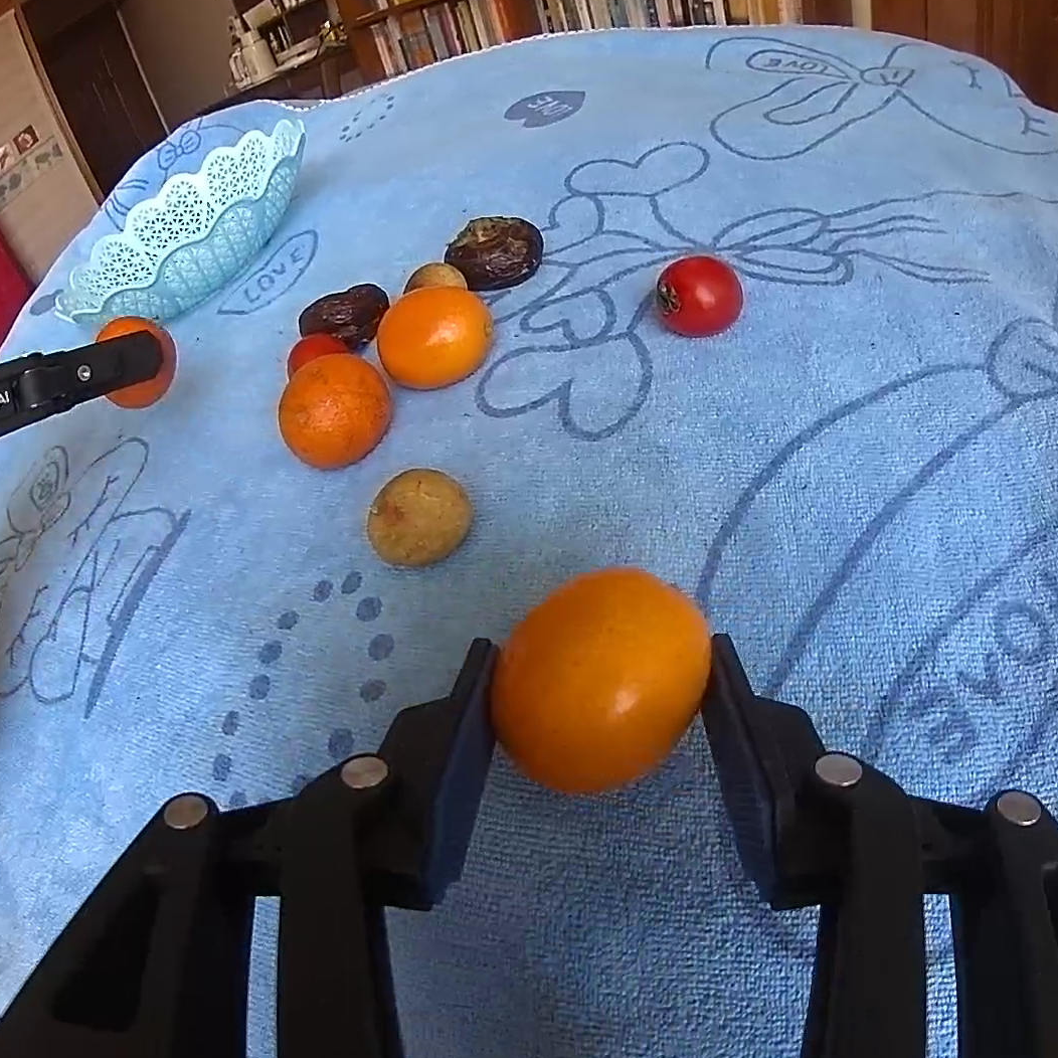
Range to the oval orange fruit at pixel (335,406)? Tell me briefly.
Approximately 18 cm.
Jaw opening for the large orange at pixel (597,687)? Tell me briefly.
roughly 3 cm
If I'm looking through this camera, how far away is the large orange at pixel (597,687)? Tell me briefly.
The large orange at pixel (597,687) sits about 10 cm away.
